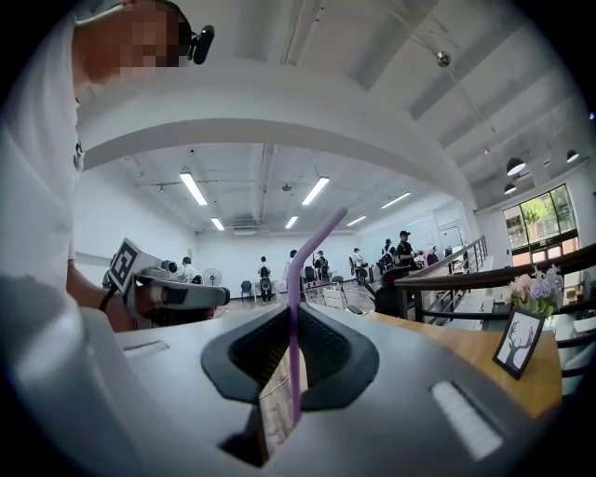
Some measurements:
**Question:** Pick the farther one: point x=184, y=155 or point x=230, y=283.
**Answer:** Point x=230, y=283.

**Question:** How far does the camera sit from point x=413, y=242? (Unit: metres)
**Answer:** 4.5 meters.

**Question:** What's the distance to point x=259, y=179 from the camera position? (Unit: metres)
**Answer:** 3.3 meters.

